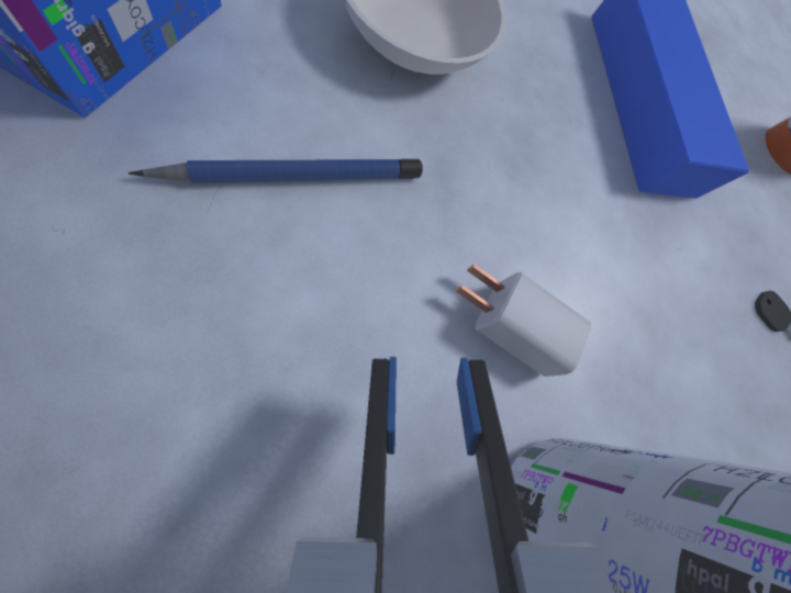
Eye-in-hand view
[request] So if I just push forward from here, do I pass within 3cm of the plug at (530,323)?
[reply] no
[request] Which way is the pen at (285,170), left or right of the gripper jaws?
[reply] left
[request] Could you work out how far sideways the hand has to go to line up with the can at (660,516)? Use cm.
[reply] right by 5.8cm
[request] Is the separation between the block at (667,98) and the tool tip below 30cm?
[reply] yes
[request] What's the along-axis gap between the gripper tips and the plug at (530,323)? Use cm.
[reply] around 3.7cm
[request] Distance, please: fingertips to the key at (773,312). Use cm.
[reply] around 26.3cm
